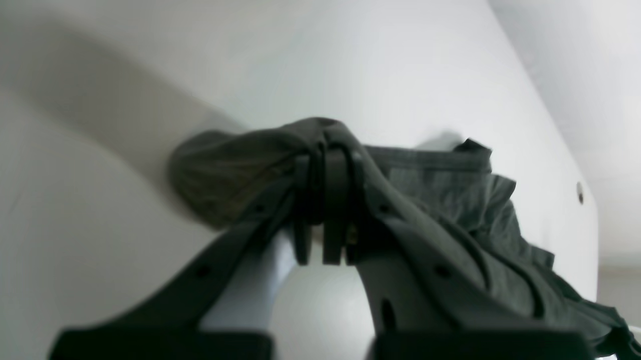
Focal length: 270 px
(1) What's the z-distance of the spot at (586, 277) from the camera? (Unit: m) Answer in a sentence.
Solution: The spot at (586, 277) appears at a camera distance of 0.66 m.
(2) What's the as-the-crow-flies distance from the spot at (386, 203) to the spot at (586, 277)? (Unit: m) Answer in a sentence.
Solution: Between the spot at (386, 203) and the spot at (586, 277), the distance is 0.88 m.
(3) Distance, the spot at (344, 47) to the spot at (549, 17)? (Unit: m) Reply in plain English.
Solution: Straight-line distance, the spot at (344, 47) to the spot at (549, 17): 0.51 m.
(4) Relative to the camera, is the spot at (162, 194) nearer than the spot at (549, 17)? Write 1 for yes and 0 for no.
Solution: 1
(5) If I'm looking through this camera, how far away is the spot at (386, 203)? (Unit: m) Answer in a sentence.
Solution: The image puts the spot at (386, 203) at a depth of 0.09 m.
